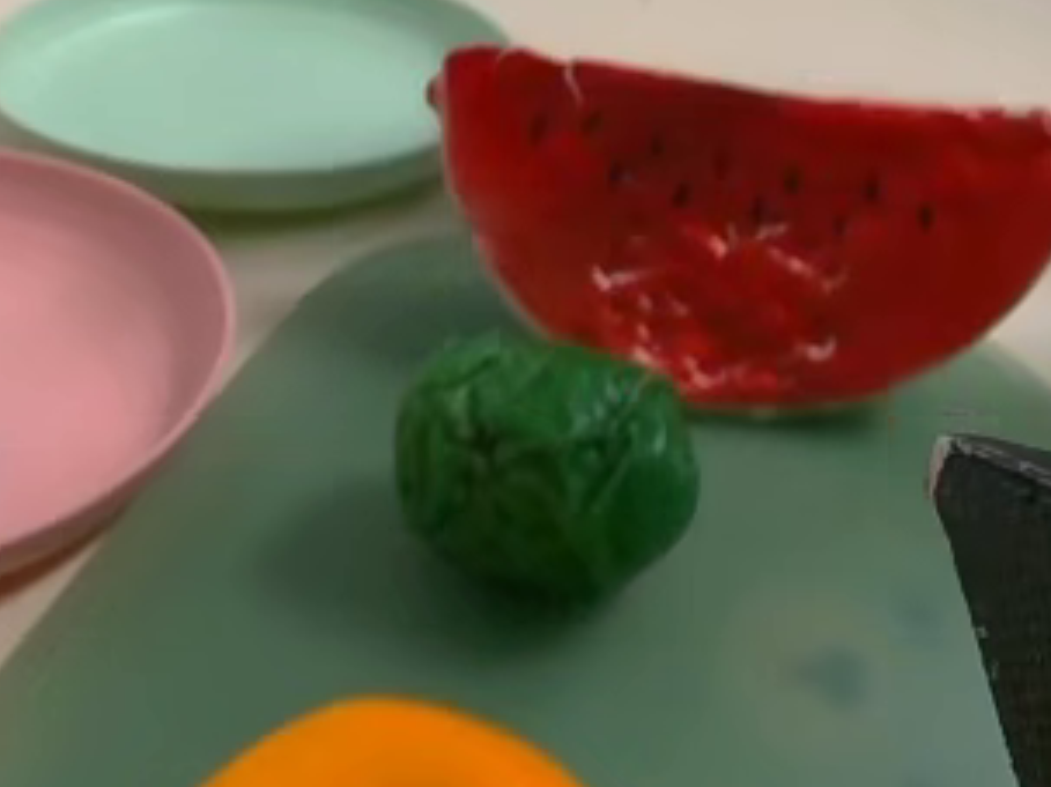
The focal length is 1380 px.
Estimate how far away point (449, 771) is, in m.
0.178
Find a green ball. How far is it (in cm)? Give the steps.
Position in the image: (546, 455)
Edge pixels: (398, 431), (694, 505)
Size in pixels = √((694 - 398)² + (505 - 431)²) = 305 px
Real size ≈ 5.9 cm
Depth = focal length · real size / size in pixels = 1380 · 5.9 / 305 = 26.7 cm
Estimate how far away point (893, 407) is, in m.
0.346
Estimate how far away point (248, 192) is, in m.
0.416
